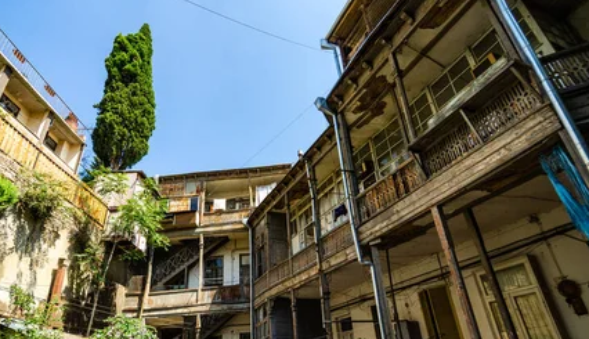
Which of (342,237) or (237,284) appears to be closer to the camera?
(342,237)

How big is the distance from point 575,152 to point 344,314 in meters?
10.7

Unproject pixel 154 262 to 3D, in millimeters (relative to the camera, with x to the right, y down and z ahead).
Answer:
(-7994, 5225, 20070)

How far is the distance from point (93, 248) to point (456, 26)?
1540cm

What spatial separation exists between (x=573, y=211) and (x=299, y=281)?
8.60 metres

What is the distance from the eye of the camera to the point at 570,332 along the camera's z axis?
7.93m

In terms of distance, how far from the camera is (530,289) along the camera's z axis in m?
8.58

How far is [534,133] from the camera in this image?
572 cm

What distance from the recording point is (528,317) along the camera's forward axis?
8581mm

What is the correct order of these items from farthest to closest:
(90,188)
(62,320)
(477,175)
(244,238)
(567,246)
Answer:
(244,238), (90,188), (62,320), (567,246), (477,175)

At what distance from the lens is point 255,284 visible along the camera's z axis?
16.2 m

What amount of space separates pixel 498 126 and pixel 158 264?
61.1 feet

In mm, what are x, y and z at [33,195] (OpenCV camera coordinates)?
(-9131, 915, 12045)

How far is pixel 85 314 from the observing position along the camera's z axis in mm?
14019

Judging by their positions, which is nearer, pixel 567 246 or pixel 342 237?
pixel 567 246

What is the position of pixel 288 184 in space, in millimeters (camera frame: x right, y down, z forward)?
(-302, 599, 14592)

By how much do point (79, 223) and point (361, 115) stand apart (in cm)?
1224

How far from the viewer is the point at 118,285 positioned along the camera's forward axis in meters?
16.3

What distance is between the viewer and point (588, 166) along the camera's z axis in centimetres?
507

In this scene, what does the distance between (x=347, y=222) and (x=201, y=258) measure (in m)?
10.4

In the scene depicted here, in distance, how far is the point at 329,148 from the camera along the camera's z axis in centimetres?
1229

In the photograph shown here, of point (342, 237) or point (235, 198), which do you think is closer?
point (342, 237)

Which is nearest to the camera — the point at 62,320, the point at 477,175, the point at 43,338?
the point at 477,175
